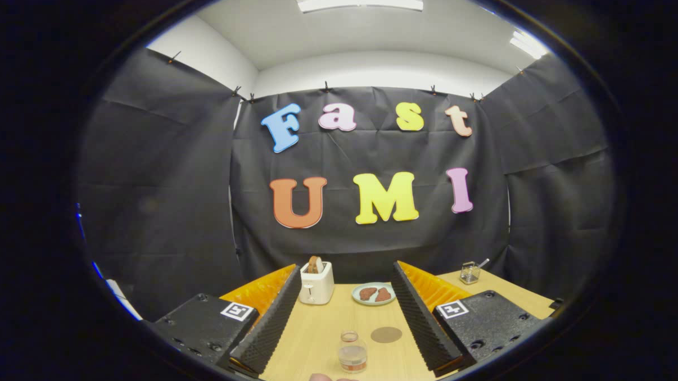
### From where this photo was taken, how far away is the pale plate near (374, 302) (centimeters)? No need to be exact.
59 cm

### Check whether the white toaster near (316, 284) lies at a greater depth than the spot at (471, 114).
no

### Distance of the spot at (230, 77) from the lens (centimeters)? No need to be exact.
136 cm

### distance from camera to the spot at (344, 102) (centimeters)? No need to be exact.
105 cm

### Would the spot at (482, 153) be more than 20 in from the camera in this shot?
yes

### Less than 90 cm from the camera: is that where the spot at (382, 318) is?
yes

